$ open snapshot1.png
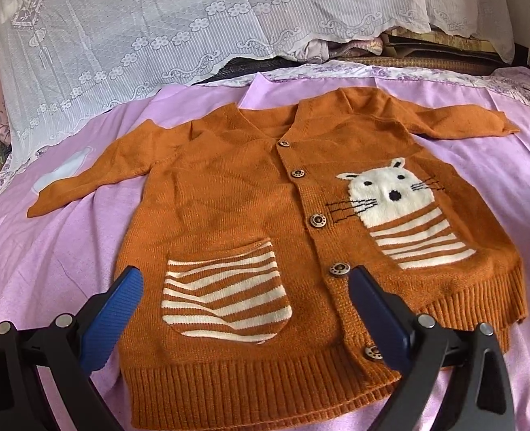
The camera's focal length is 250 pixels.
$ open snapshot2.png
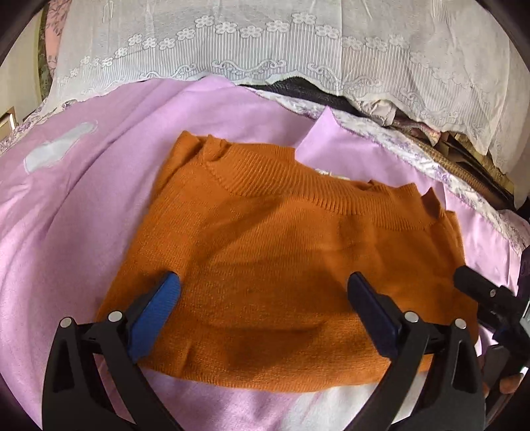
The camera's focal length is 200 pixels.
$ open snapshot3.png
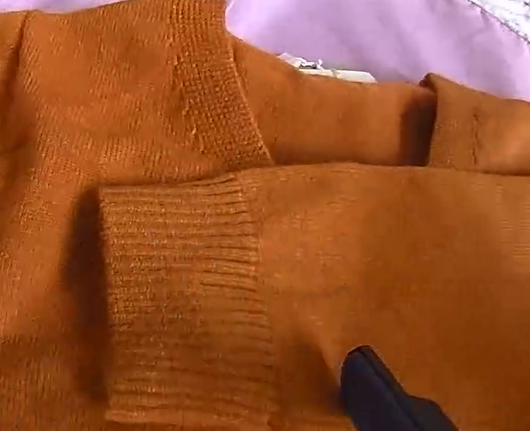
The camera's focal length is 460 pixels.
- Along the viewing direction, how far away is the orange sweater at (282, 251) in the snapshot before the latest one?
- 12.7 cm
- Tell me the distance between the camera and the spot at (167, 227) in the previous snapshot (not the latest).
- 11.7 cm
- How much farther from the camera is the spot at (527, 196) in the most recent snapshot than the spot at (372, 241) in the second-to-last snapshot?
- 4.5 cm
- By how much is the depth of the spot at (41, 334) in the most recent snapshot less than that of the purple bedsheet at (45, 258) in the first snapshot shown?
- 8.3 cm
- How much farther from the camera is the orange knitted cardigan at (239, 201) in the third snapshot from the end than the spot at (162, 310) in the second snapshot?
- 13.4 cm
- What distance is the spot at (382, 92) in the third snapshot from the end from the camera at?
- 31.8 cm
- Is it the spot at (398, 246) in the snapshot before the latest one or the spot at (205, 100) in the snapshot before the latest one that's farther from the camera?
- the spot at (205, 100) in the snapshot before the latest one
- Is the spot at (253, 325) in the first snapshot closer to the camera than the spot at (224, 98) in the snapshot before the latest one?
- yes
